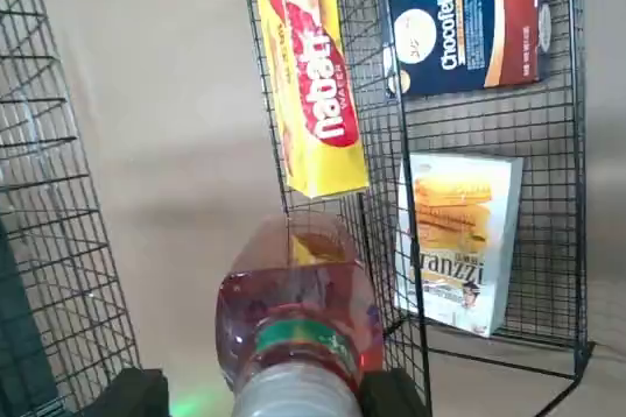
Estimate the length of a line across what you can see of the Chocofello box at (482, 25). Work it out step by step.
Real span ≈ 11.3 cm
Edges: (393, 25), (549, 25)
Apparent span = 549 - 393 = 156 px
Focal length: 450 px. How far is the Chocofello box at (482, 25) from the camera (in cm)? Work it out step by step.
Distance from the camera = focal length * real span / apparent span = 450 * 11.3 / 156 = 32.6 cm
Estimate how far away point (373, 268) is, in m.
0.510
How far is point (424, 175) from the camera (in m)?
0.402
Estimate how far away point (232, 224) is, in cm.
67.8
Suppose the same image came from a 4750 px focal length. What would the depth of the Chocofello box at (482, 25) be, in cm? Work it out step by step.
Distance from the camera = focal length * real span / apparent span = 4750 * 11.3 / 156 = 344.1 cm
